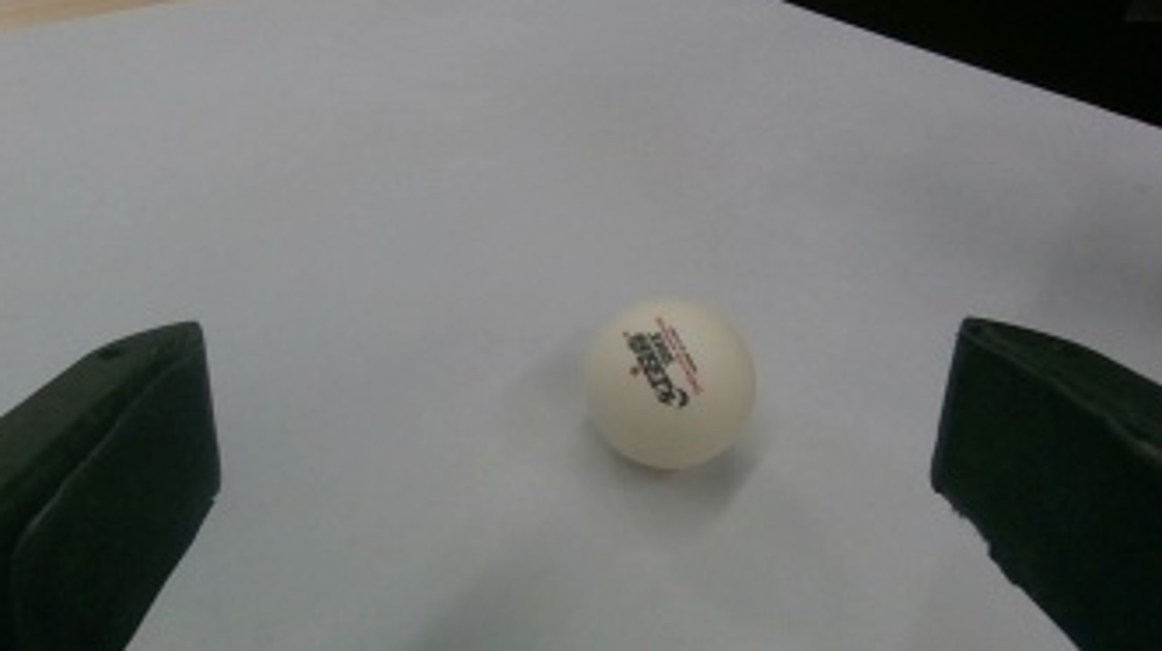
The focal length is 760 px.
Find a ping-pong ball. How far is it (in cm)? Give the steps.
Location: (670, 365)
Edge pixels: (586, 385), (754, 385)
Size in pixels = 754 − 586 = 168 px
Actual size ≈ 3.7 cm
Distance from the camera = focal length × actual size / size in pixels = 760 × 3.7 / 168 = 16.7 cm
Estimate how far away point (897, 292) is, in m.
0.255
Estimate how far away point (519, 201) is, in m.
0.271
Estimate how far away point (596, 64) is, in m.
0.371
